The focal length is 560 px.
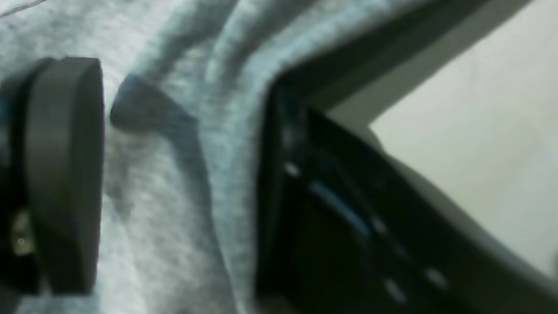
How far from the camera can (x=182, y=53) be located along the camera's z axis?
0.105m

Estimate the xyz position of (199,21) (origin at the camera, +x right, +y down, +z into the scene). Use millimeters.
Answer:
(-15, -25, 102)

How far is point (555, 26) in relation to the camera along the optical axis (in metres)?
0.091

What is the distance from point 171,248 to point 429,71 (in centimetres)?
5.6

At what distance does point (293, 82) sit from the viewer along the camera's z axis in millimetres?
97

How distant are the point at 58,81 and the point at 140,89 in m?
0.023

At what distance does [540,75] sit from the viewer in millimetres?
94

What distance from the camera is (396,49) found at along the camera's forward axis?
9.4cm

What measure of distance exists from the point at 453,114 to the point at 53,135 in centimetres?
6.5

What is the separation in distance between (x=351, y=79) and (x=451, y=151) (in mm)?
21

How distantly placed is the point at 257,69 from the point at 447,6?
3.2 centimetres

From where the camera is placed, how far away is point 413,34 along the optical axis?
0.306 ft

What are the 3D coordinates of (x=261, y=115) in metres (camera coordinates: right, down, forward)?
(-0.003, -0.007, 0.097)

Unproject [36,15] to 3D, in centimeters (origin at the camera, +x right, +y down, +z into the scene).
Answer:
(-5.5, -3.2, 11.8)

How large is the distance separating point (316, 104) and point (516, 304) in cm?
4.7

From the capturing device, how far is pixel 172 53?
0.344 ft

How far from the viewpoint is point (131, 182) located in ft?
0.355

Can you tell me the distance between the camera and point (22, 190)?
0.082m
